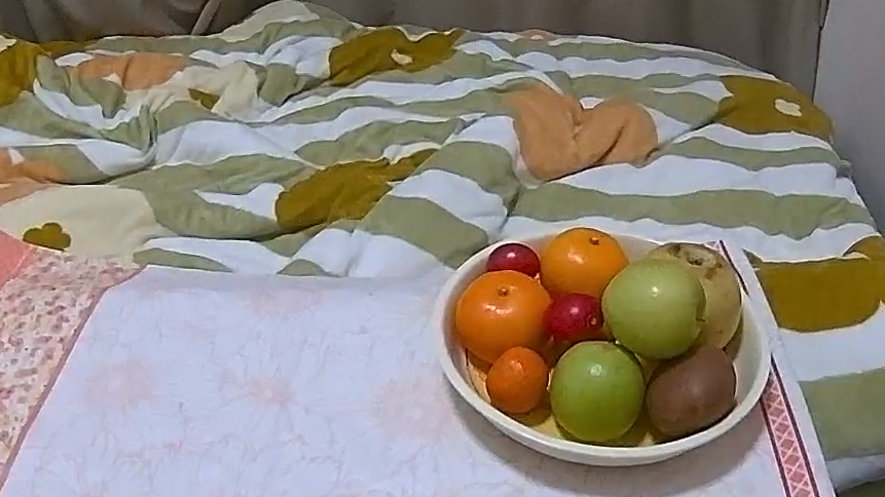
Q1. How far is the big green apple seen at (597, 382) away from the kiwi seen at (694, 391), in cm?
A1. approximately 5 cm

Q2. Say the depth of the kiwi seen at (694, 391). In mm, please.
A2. approximately 382 mm

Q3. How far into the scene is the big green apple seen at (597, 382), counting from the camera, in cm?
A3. approximately 40 cm

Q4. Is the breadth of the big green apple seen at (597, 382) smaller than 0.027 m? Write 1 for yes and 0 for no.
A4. 0

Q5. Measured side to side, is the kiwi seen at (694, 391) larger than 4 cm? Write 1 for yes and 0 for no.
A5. 1

